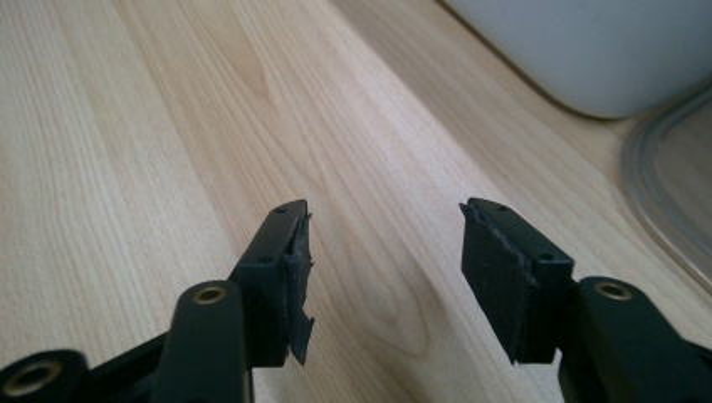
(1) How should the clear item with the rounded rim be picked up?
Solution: Gently, by its rim.
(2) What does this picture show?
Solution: Two black gripper fingers are held open over a light wood-grained surface, with a smooth pale object and a clear, rounded-edged item at the right.
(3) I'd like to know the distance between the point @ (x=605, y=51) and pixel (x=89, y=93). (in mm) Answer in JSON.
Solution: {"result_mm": 202}
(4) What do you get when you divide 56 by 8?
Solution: It is 7.
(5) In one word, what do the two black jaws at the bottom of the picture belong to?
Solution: Gripper
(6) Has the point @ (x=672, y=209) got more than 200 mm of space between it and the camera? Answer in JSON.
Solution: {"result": false}
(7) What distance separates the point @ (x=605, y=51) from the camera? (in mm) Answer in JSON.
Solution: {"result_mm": 122}
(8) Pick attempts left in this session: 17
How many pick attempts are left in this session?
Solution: There are 17 pick attempts left.
